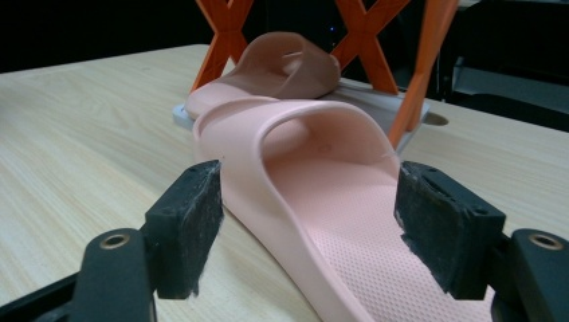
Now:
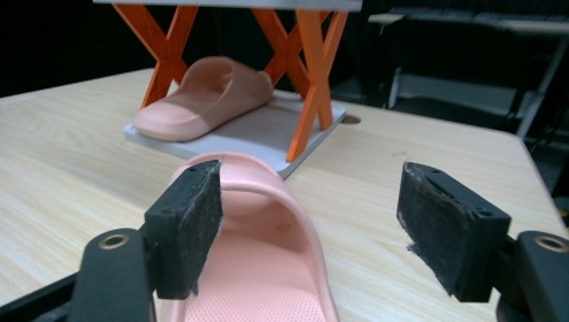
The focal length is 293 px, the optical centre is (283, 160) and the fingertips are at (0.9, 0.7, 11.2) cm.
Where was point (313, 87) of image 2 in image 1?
[418, 79]
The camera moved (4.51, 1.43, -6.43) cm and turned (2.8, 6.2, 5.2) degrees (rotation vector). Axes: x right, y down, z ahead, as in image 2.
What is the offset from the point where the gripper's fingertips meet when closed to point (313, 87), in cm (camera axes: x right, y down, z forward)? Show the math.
Match in image 1: (418, 79)
Lens distortion: small
With the camera's turn undone = (418, 79) rotated by (-2.8, -6.2, -5.2) degrees = (373, 87)
Shift in x = 373 − 313 = 60 px
Pixels from centre = 373 − 283 = 90 px
Depth = (focal length × move right − pixels from centre × move ahead) / shift = (293 × 4.51 − 90 × (-6.43)) / 60 = (1321.43 − (-578.7)) / 60 = 1900.13 / 60 = 31.7 cm
Right of the camera = (x − centre x) × depth / focal length = (313 − 283) × 31.7 / 293 = 3.2 cm
Down from the camera = (y − centre y) × depth / focal length = (87 − 160) × 31.7 / 293 = -7.9 cm
From the fingertips = (right, down, depth) − fingertips = (3.2, -7.9, 31.7) − (0.9, 0.7, 11.2) = (2.3, -8.6, 20.5) cm
Would the fingertips close on that exact spot? no
